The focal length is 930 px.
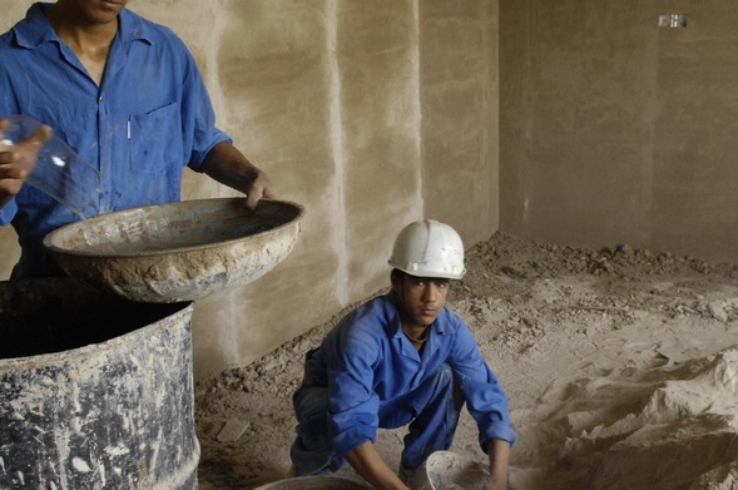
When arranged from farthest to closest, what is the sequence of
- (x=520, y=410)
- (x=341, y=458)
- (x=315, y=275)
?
1. (x=315, y=275)
2. (x=520, y=410)
3. (x=341, y=458)

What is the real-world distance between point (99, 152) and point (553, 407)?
7.81ft

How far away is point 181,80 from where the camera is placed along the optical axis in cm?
259

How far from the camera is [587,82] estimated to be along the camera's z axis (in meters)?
6.28

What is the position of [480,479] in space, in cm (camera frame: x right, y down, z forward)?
(37, 77, 305)

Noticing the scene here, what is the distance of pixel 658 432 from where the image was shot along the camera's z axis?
10.6ft

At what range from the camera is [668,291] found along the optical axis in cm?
561

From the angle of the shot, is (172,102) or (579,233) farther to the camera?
(579,233)

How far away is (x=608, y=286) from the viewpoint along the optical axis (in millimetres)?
5777

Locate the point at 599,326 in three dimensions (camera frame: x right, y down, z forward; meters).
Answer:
(1.25, 0.44, 5.00)

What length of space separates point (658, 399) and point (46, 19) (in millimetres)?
2559

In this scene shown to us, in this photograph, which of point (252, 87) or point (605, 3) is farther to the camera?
point (605, 3)

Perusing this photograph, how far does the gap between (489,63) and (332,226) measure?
2.15 meters

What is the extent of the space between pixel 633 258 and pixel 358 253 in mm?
2103

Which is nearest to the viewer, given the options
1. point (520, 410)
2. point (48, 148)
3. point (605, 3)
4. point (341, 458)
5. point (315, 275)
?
point (48, 148)

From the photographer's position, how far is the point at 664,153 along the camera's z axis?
241 inches

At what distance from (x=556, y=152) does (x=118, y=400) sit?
5.11 meters

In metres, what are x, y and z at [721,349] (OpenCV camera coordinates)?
(1.76, 0.52, 4.53)

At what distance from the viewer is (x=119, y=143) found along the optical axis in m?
2.44

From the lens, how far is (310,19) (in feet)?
15.0

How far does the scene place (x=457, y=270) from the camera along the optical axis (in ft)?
9.73

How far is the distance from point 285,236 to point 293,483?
130cm

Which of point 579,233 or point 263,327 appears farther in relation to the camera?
point 579,233
